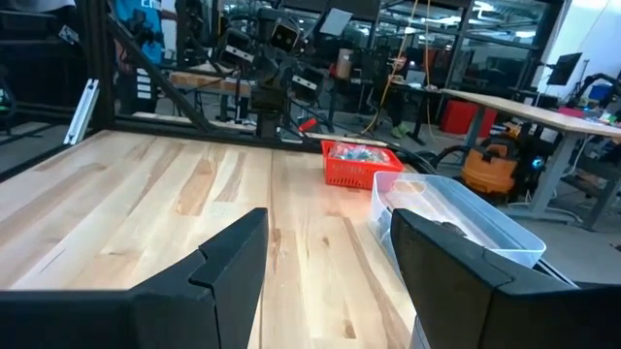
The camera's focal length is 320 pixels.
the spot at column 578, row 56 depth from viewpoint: 3613 millimeters
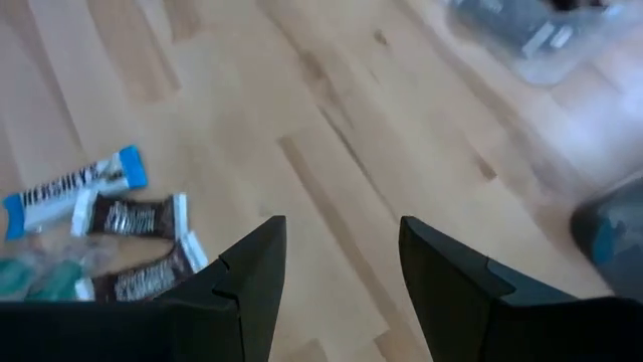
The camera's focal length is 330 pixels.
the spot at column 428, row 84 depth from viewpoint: 274 millimeters
